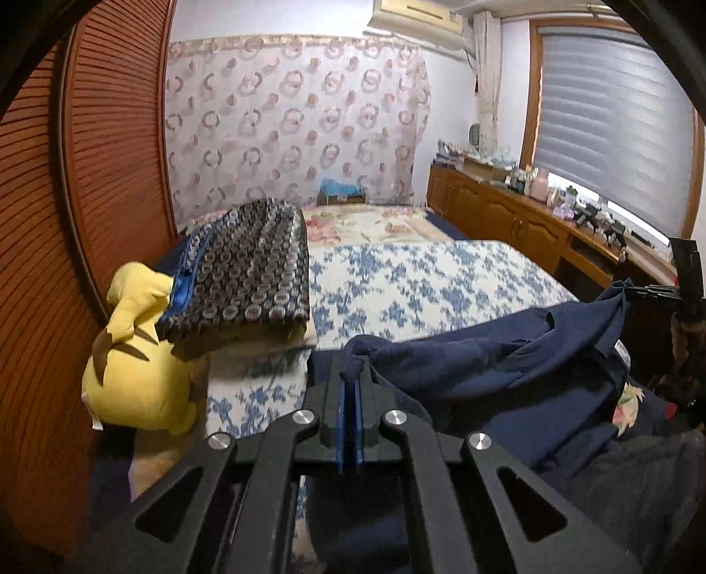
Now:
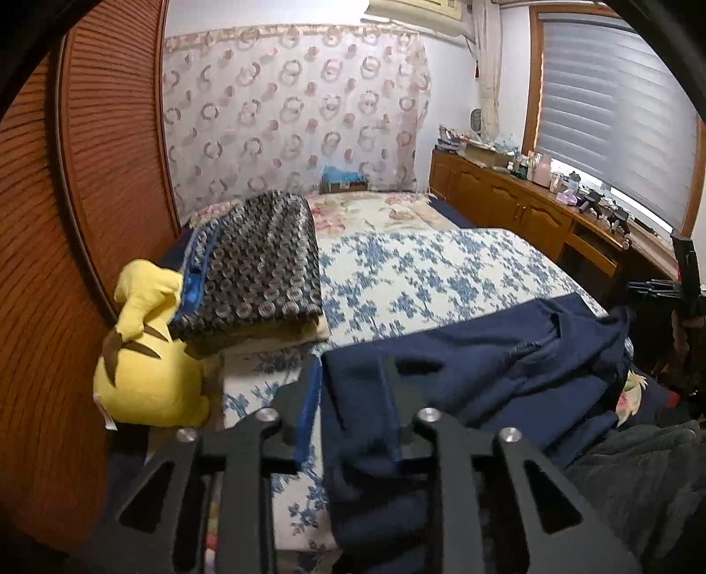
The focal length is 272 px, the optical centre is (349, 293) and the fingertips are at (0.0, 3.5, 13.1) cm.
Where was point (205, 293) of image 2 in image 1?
[194, 295]
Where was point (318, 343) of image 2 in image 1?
[305, 349]
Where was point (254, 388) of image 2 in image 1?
[239, 392]
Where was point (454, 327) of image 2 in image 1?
[444, 336]
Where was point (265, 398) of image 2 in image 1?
[248, 403]
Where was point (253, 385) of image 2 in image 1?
[238, 389]
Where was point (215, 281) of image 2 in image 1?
[205, 284]
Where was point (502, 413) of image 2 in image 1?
[492, 422]
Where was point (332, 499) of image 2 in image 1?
[310, 507]
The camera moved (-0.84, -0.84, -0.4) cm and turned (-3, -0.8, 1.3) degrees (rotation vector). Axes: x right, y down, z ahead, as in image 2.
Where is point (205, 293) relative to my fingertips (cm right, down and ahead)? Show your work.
Same point in image 1: (194, 295)
Lens distortion: too large to triangulate
Estimated depth ≈ 28.6 cm
Right of the camera ≈ -16.9 cm
Down from the camera ≈ 0.0 cm
From the fingertips = (right, down, depth) − fingertips = (-16.9, 0.0, 28.6) − (0.0, 3.5, 13.1) = (-16.9, -3.5, 15.5) cm
Would closing now pinch that exact spot? no
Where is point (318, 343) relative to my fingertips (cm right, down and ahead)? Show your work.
Same point in image 1: (305, 349)
Lens distortion: small
Corrected for the turn = (305, 349) rotated by (3, 0.8, -1.3) degrees = (310, 335)
Disparity in x = 310 − 318 = -8 px, too small to triangulate
Estimated depth ≈ 30.4 cm
Right of the camera ≈ -3.6 cm
Down from the camera ≈ 5.7 cm
From the fingertips = (right, down, depth) − fingertips = (-3.6, 5.7, 30.4) − (0.0, 3.5, 13.1) = (-3.6, 2.2, 17.3) cm
Would closing now pinch that exact spot? no
